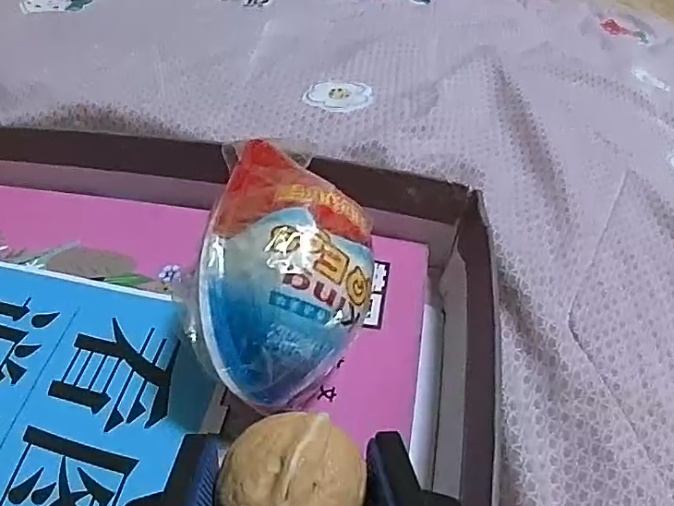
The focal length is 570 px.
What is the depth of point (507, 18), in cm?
42.9
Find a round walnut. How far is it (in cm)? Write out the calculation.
Position in the image: (292, 481)
Endpoints: (218, 483), (363, 500)
Apparent span = √((363 - 218)² + (500 - 483)²) = 146 px
Actual span ≈ 2.9 cm
Depth = focal length · actual span / apparent span = 570 · 2.9 / 146 = 11.3 cm
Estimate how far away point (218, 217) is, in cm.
15.4
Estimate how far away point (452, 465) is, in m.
0.144
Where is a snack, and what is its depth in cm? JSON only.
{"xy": [282, 294], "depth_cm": 14.2}
